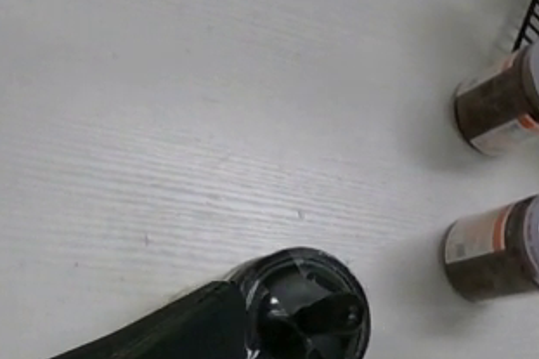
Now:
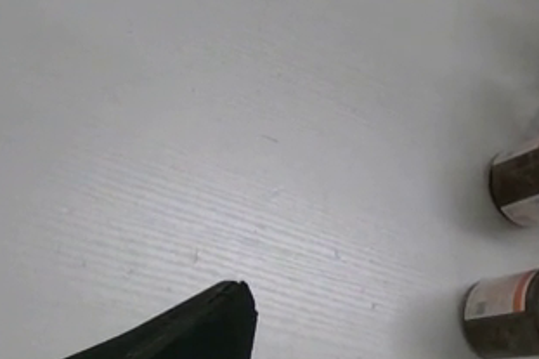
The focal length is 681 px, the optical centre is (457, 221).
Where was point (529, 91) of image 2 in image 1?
[487, 10]
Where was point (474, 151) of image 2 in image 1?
[435, 84]
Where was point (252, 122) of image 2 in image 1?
[186, 84]
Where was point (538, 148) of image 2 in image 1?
[501, 73]
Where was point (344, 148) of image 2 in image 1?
[292, 99]
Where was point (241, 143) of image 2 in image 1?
[177, 108]
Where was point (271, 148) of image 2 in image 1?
[211, 110]
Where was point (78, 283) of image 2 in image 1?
[19, 286]
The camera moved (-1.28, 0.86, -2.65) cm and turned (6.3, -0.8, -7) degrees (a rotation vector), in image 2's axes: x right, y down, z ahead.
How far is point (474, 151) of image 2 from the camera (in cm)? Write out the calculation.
In image 1: (435, 84)
Lens distortion: small
Without the rotation = (435, 84) rotated by (-6.3, 0.8, 7) degrees = (457, 159)
Parallax in x = 457 - 474 = -17 px
Pixels from centre = 457 - 457 = 0 px
Depth = (focal length * move right - pixels from centre * move ahead) / parallax = (681 * (-1.28) - 0 * (-2.65)) / (-17) = (-871.68 - 0) / (-17) = -871.68 / (-17) = 51.3 cm
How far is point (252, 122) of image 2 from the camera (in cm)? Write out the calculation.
In image 1: (186, 84)
Lens distortion: small
Without the rotation = (186, 84) rotated by (-6.3, 0.8, 7) degrees = (215, 130)
Parallax in x = 215 - 252 = -37 px
Pixels from centre = 215 - 457 = -242 px
Depth = (focal length * move right - pixels from centre * move ahead) / parallax = (681 * (-1.28) - (-242) * (-2.65)) / (-37) = (-871.68 - 641.3) / (-37) = -1512.98 / (-37) = 40.9 cm
